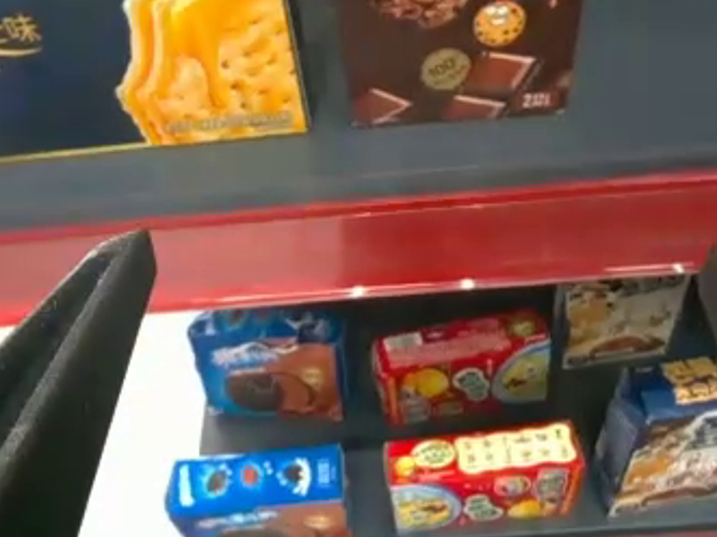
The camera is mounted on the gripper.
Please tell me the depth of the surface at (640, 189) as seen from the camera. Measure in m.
0.261 m, roughly.
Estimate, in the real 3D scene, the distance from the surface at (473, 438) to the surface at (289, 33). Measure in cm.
My estimate is 35.0 cm.
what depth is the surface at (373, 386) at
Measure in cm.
Somewhere near 62.2 cm.
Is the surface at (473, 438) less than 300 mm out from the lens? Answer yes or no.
no
